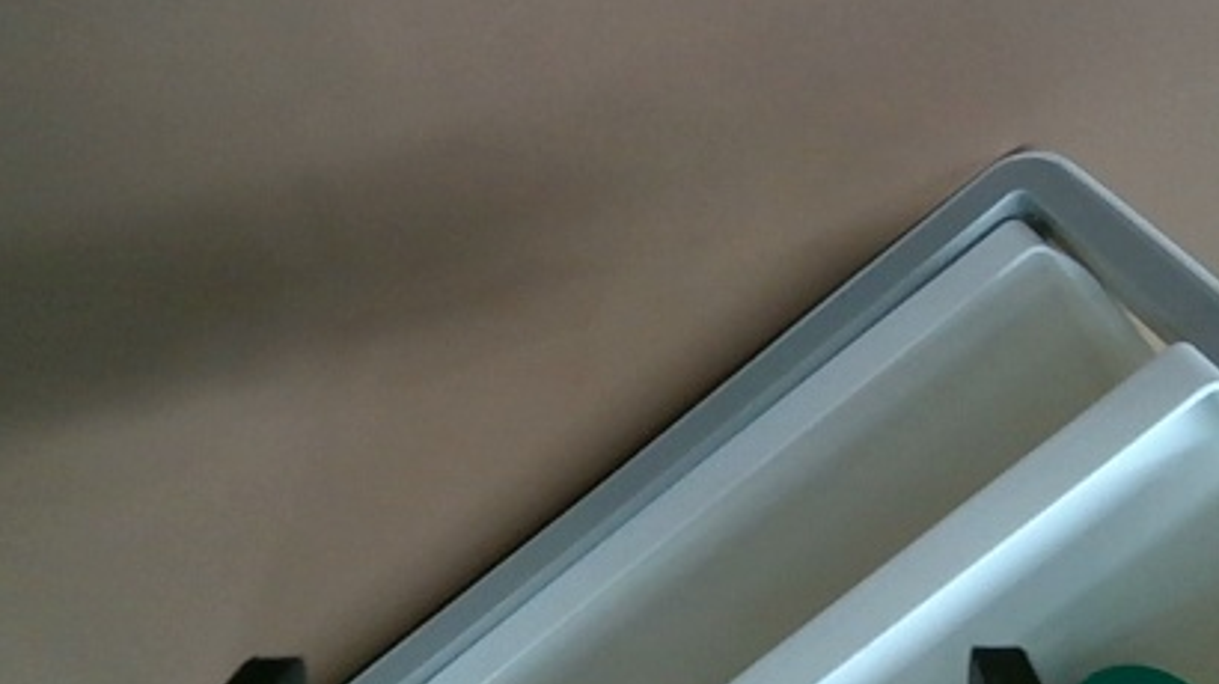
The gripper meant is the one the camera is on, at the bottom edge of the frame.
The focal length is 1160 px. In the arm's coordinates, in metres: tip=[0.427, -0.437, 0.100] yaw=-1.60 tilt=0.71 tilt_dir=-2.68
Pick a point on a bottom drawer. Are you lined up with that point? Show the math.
Bottom drawer: at (738, 578)
Spot straight below the gripper: (471, 246)
Gap right in the picture ≈ 0.042 m
Gap up in the picture ≈ -0.087 m
Picture right, in the arm's axes = (cos(yaw), sin(yaw)) = (cos(-1.60), sin(-1.60)) = (-0.029, -1.000)
Picture up, in the arm's axes = (-sin(yaw), cos(yaw)) = (1.000, -0.029)
Move = gap right × picture right + gap up × picture up = 0.042 × (-0.029, -1.000) + (-0.087) × (1.000, -0.029) = (-0.088, -0.039) m
Goal = tip + move = (0.427, -0.437) + (-0.088, -0.039) = (0.339, -0.476) m
Distance to move = √((-0.088)² + (-0.039)²) = 0.096 m
Lined up (within 0.02 m)? 0.096 ≥ 0.02, so no
